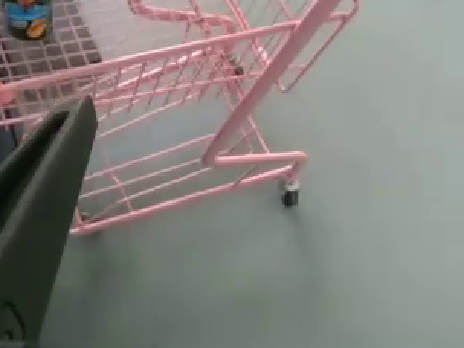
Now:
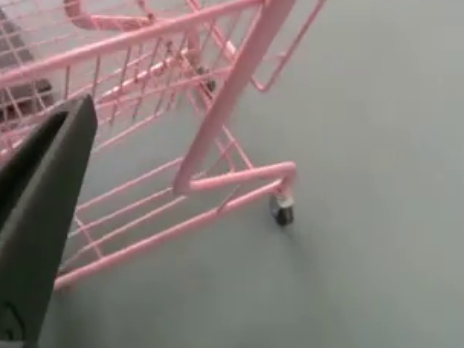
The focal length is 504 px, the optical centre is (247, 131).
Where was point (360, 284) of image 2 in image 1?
[350, 265]
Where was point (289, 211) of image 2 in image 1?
[294, 194]
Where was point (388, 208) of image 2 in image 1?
[385, 203]
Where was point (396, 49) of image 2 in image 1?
[414, 61]
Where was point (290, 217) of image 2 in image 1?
[295, 199]
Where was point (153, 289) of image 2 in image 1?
[172, 243]
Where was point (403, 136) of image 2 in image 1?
[409, 141]
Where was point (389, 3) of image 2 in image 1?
[415, 18]
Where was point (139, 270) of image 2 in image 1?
[162, 227]
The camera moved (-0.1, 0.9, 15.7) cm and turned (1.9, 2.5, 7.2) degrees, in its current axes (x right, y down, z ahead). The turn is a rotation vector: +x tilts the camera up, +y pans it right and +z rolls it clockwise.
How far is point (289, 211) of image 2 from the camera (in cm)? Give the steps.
Same point in image 1: (294, 194)
Lens distortion: small
With the camera's turn undone = (294, 194) rotated by (-1.9, -2.5, -7.2) degrees = (281, 206)
Disparity in x = 281 − 289 = -8 px, too small to triangulate
Depth by eye ≈ 111.5 cm
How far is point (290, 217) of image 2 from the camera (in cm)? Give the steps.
Same point in image 1: (295, 199)
Lens distortion: small
With the camera's turn undone = (295, 199) rotated by (-1.9, -2.5, -7.2) degrees = (282, 211)
Disparity in x = 282 − 290 = -8 px, too small to triangulate
Depth by eye ≈ 113.4 cm
